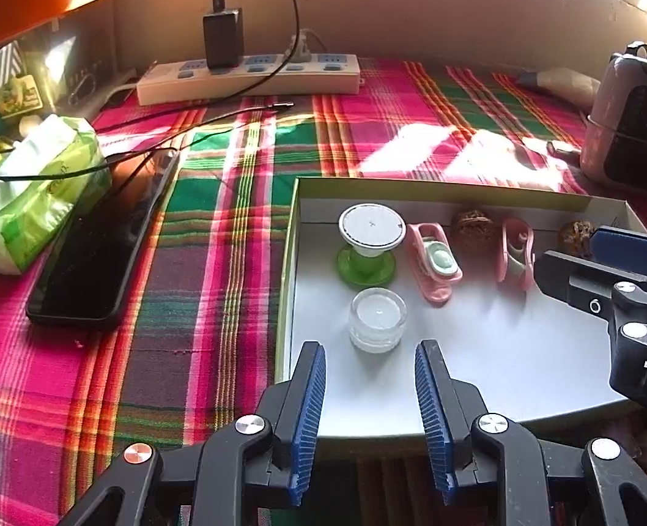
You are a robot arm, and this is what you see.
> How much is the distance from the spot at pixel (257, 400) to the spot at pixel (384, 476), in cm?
6.4 centimetres
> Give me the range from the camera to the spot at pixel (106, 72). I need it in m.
0.429 metres
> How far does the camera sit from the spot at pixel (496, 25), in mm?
436 millimetres
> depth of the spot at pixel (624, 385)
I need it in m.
0.071 metres
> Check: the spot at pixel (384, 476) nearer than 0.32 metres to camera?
Yep
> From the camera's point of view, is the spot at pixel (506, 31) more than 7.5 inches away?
Yep
